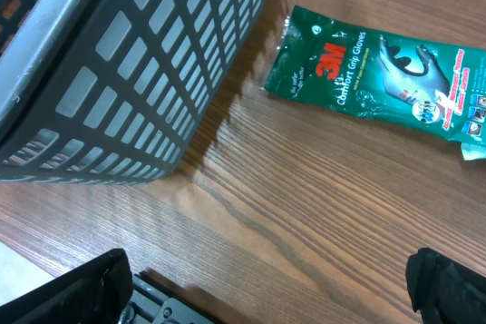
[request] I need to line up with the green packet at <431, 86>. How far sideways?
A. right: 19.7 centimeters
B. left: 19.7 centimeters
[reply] A
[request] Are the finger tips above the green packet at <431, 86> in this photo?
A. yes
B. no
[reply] B
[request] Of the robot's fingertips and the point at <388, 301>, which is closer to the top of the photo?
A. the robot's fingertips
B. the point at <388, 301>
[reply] A
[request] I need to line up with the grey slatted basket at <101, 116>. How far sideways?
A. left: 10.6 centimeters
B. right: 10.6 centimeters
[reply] A
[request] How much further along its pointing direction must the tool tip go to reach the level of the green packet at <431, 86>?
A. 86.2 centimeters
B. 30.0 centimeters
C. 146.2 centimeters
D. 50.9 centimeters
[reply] B
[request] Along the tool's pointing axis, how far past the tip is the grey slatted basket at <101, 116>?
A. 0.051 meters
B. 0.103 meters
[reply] B
